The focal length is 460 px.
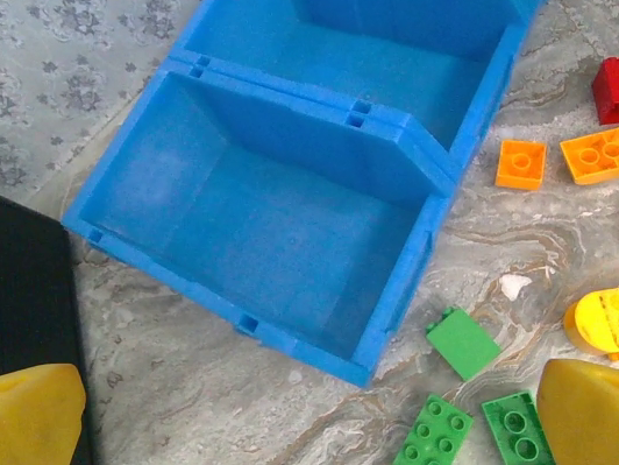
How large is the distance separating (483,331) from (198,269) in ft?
0.79

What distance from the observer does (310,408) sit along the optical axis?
353 millimetres

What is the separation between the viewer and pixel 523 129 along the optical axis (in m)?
0.38

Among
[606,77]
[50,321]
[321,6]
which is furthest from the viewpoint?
[321,6]

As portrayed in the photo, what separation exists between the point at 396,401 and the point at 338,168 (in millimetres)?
182

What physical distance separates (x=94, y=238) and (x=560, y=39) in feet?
1.37

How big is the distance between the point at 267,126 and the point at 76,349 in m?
0.26

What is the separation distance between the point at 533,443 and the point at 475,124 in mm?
216

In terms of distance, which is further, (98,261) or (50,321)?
(98,261)

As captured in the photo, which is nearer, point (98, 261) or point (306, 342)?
point (306, 342)

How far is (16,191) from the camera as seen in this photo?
50.1 cm

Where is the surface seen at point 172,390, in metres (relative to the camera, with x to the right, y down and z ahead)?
(-0.115, 0.133, 0.386)

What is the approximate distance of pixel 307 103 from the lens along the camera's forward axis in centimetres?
30.6

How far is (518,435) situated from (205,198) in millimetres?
314

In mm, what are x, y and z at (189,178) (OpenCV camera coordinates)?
(-111, -49, 418)

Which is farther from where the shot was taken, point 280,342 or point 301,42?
point 301,42

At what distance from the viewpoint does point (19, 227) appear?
1.275ft

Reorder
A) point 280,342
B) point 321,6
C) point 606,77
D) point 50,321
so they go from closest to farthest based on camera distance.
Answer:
point 280,342, point 606,77, point 50,321, point 321,6

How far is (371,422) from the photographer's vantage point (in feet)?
1.11

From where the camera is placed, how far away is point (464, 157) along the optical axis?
1.070 ft

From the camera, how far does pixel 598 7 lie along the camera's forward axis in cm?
39.2

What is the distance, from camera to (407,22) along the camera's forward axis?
0.40 meters

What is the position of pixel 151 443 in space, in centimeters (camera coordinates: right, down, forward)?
(-13.0, 17.3, 37.6)
